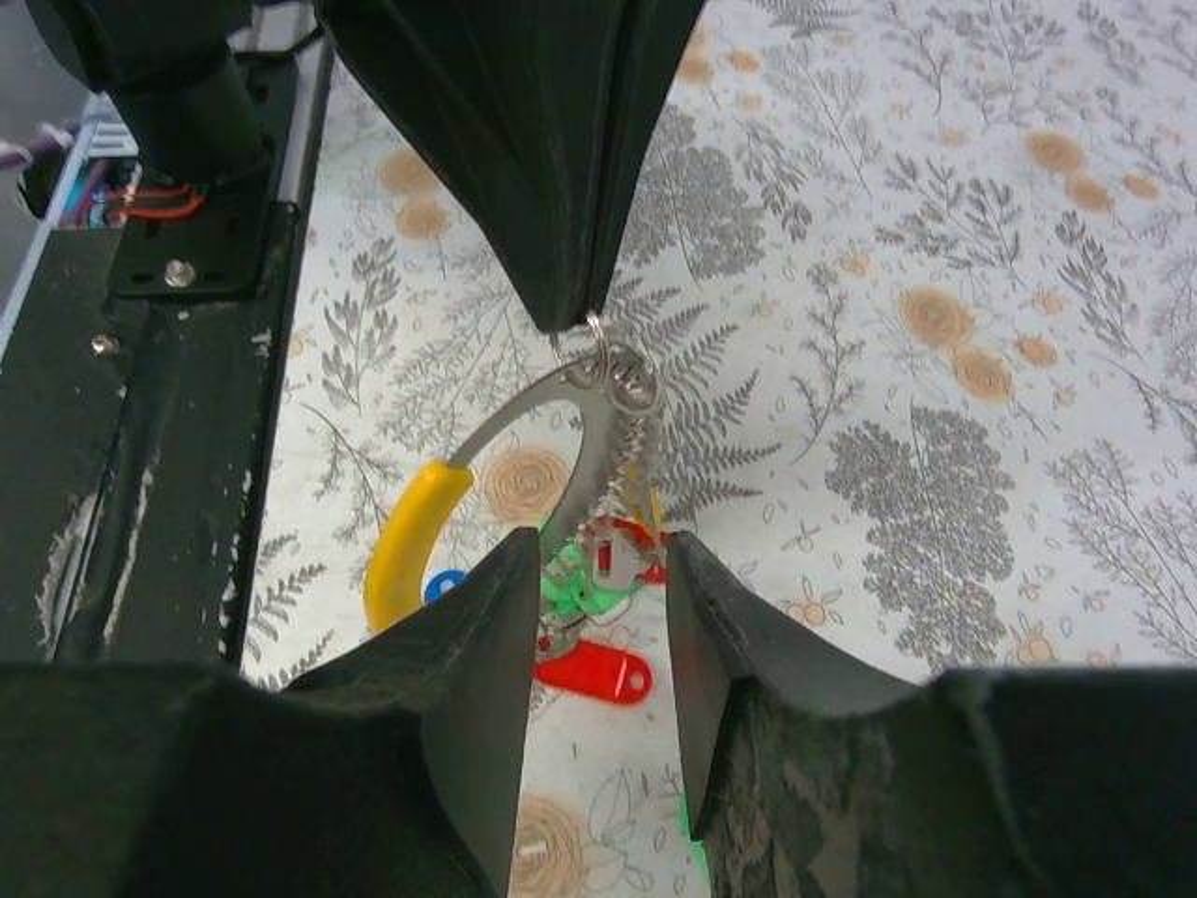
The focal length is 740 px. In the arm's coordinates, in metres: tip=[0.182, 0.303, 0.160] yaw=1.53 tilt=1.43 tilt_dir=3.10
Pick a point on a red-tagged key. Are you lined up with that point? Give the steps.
Red-tagged key: at (601, 672)
Where the gripper would land, going straight down: (582, 715)
Gap right in the picture ≈ 0.007 m
Gap up in the picture ≈ 0.015 m
Picture right, in the arm's axes = (cos(yaw), sin(yaw)) = (cos(1.53), sin(1.53)) = (0.041, 0.999)
Picture up, in the arm's axes = (-sin(yaw), cos(yaw)) = (-0.999, 0.041)
Move = gap right * picture right + gap up * picture up = 0.007 * (0.041, 0.999) + 0.015 * (-0.999, 0.041) = (-0.015, 0.008) m
New position = tip + move = (0.182, 0.303) + (-0.015, 0.008) = (0.167, 0.311) m
Distance to move = sqrt((-0.015)^2 + 0.008^2) = 0.017 m
Lined up (within 0.02 m)? 0.017 < 0.02, so yes
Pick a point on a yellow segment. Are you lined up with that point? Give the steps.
Yellow segment: at (438, 487)
Where the gripper would land, going straight down: (582, 715)
Gap right in the picture ≈ -0.040 m
Gap up in the picture ≈ 0.026 m
Picture right, in the arm's axes = (cos(yaw), sin(yaw)) = (cos(1.53), sin(1.53)) = (0.041, 0.999)
Picture up, in the arm's axes = (-sin(yaw), cos(yaw)) = (-0.999, 0.041)
Move = gap right * picture right + gap up * picture up = -0.040 * (0.041, 0.999) + 0.026 * (-0.999, 0.041) = (-0.028, -0.039) m
New position = tip + move = (0.182, 0.303) + (-0.028, -0.039) = (0.154, 0.264) m
Distance to move = sqrt((-0.028)^2 + (-0.039)^2) = 0.048 m
Lined up (within 0.02 m)? 0.048 >= 0.02, so no
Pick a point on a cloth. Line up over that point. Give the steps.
Cloth: at (908, 266)
Where the gripper would land, going straight down: (582, 715)
Gap right in the picture ≈ 0.176 m
Gap up in the picture ≈ 0.242 m
Picture right, in the arm's axes = (cos(yaw), sin(yaw)) = (cos(1.53), sin(1.53)) = (0.041, 0.999)
Picture up, in the arm's axes = (-sin(yaw), cos(yaw)) = (-0.999, 0.041)
Move = gap right * picture right + gap up * picture up = 0.176 * (0.041, 0.999) + 0.242 * (-0.999, 0.041) = (-0.235, 0.186) m
New position = tip + move = (0.182, 0.303) + (-0.235, 0.186) = (-0.053, 0.489) m
Distance to move = sqrt((-0.235)^2 + 0.186^2) = 0.300 m
Already lined up (within 0.02 m)? 0.300 >= 0.02, so no
